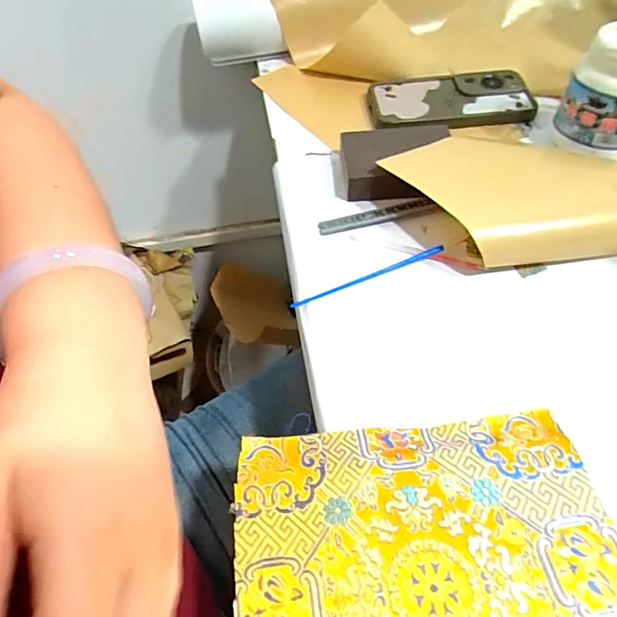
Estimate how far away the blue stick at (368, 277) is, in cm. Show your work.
Edge pixels: (288, 306), (444, 248)
Physical size parallel to the image plane ≈ 12.3 cm
Size in the image = sqrt((444 - 288)^2 + (306 - 248)^2) = 166 px
Focal length ≈ 450 px
Distance = focal length * physical size / size in the image = 450 * 12.3 / 166 = 33.3 cm
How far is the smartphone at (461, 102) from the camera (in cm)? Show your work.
Edge pixels: (366, 106), (532, 96)
Physical size parallel to the image plane ≈ 17.1 cm
Size in the image = sqrt((532 - 366)^2 + (106 - 96)^2) = 166 px
Distance = focal length * physical size / size in the image = 450 * 17.1 / 166 = 46.4 cm
